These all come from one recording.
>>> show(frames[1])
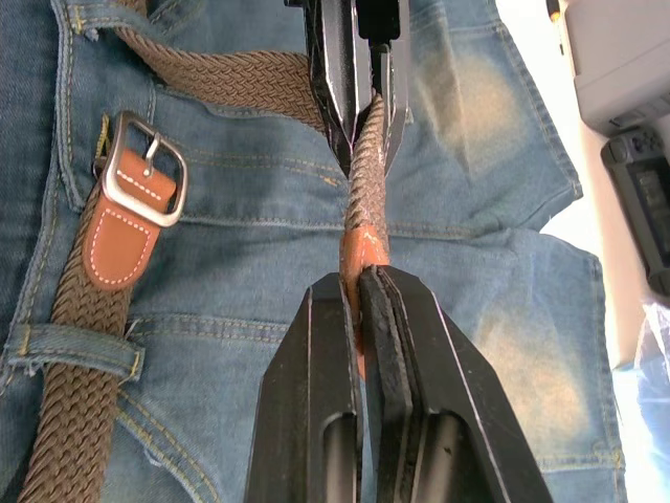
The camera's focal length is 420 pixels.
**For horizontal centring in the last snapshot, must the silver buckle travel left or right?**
right

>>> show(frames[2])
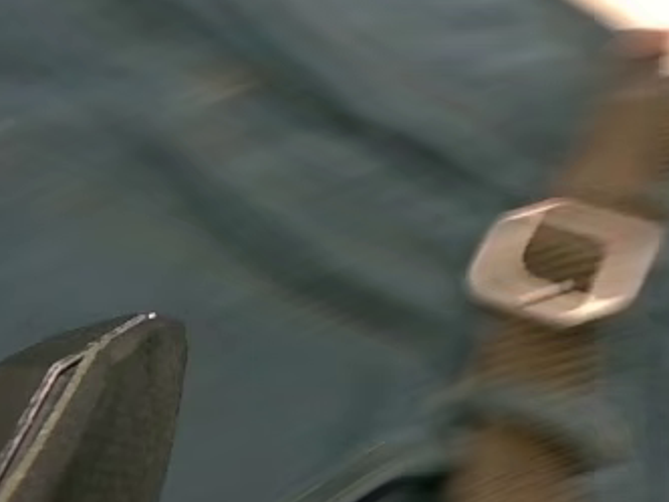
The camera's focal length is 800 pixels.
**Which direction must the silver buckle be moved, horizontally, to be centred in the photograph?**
left

